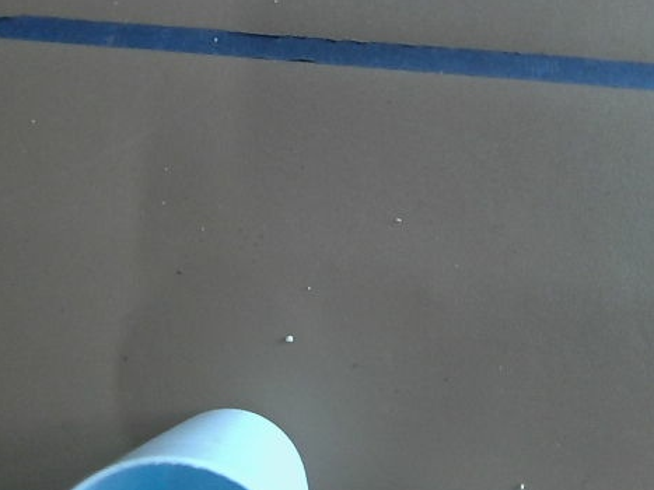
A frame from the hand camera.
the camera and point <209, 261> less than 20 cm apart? no
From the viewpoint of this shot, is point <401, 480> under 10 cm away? no
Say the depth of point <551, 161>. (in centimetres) around 24.2 cm
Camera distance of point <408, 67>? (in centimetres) around 24.3 cm
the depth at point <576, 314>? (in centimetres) around 24.4 cm
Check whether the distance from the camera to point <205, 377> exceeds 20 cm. yes
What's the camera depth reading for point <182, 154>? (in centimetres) around 24.7 cm
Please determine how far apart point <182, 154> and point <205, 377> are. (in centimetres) around 8.6 cm
